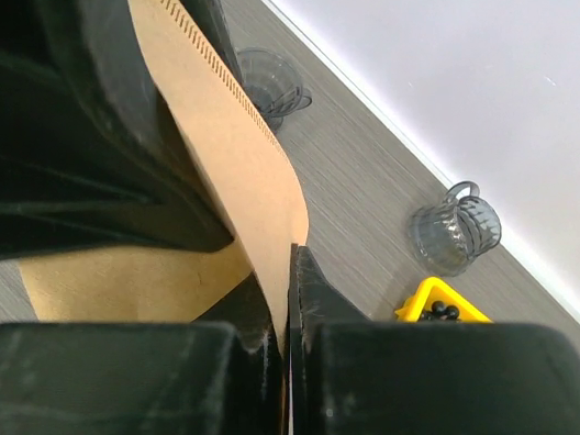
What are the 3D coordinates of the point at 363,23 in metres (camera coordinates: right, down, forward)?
(0.113, -0.300, 0.650)

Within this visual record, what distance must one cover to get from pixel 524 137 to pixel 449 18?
7.85 inches

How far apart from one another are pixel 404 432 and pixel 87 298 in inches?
4.18

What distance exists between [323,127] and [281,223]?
1.784ft

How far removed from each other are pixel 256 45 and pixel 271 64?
0.13 metres

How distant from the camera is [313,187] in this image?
0.60 metres

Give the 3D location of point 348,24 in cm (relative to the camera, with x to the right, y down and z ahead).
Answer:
(9.3, -30.5, 66.6)

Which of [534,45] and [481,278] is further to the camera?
[481,278]

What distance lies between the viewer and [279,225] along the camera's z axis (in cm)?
12.6

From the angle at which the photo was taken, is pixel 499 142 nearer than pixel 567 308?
Yes

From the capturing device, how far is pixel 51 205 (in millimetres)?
81

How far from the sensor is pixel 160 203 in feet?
0.30

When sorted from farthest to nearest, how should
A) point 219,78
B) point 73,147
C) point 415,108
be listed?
point 415,108
point 219,78
point 73,147

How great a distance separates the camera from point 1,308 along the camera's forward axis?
16.59 inches

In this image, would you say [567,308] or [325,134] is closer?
[325,134]

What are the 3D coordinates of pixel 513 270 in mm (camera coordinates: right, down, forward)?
(359, 85, 686)

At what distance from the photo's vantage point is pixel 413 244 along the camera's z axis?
2.043 feet

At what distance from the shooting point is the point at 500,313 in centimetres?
64.3

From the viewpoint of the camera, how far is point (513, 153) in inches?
24.65

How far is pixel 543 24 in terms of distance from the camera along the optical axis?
1.642 ft

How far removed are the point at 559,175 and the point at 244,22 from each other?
52.7cm

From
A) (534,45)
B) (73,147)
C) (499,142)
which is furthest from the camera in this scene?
(499,142)

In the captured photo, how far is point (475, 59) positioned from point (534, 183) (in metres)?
0.21
